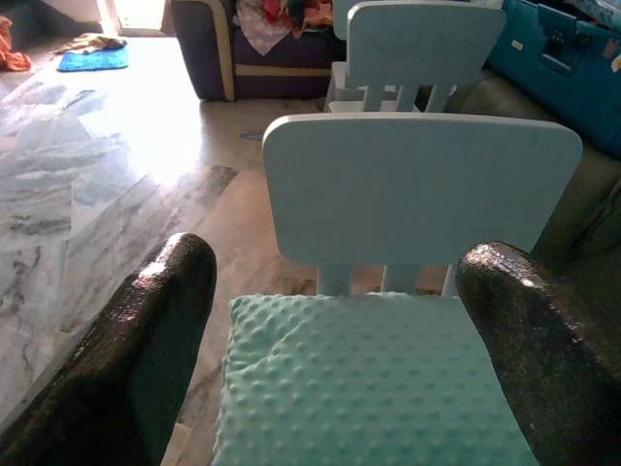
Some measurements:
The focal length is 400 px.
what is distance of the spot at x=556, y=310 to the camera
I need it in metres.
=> around 0.07 m
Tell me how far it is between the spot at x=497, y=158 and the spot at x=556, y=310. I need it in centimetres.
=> around 43 cm
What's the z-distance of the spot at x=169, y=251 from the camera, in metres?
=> around 0.09 m
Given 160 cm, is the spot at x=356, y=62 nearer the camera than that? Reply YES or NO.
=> YES
